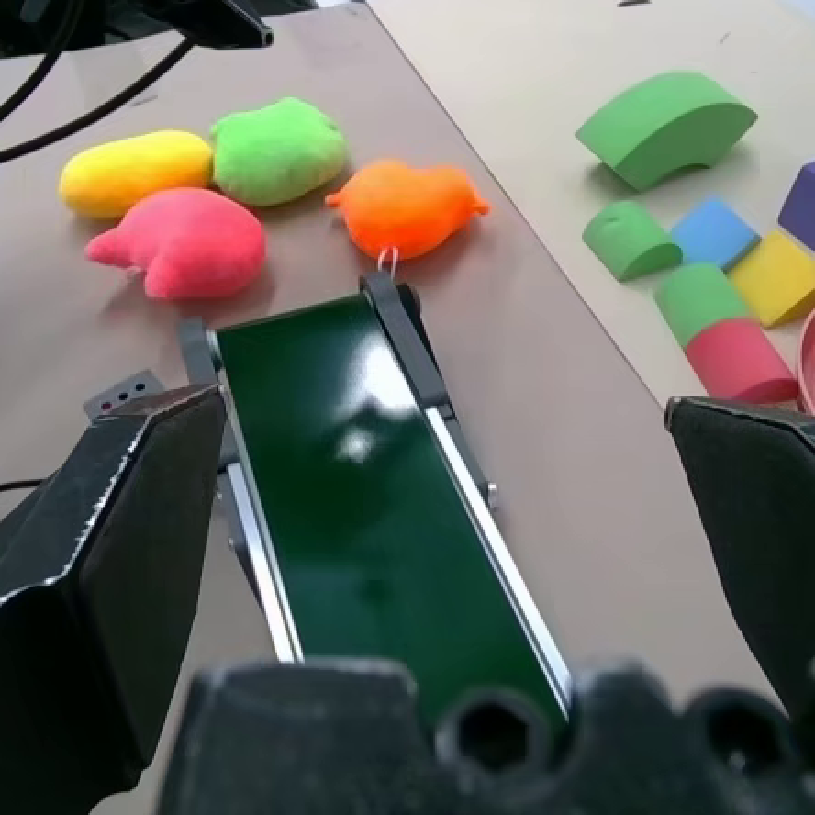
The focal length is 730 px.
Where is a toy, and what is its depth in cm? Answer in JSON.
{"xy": [197, 245], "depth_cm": 42.0}
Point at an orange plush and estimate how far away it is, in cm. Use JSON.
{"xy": [401, 208], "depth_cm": 45.2}
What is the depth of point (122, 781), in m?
0.067
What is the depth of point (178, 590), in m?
0.080
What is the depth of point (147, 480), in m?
0.071
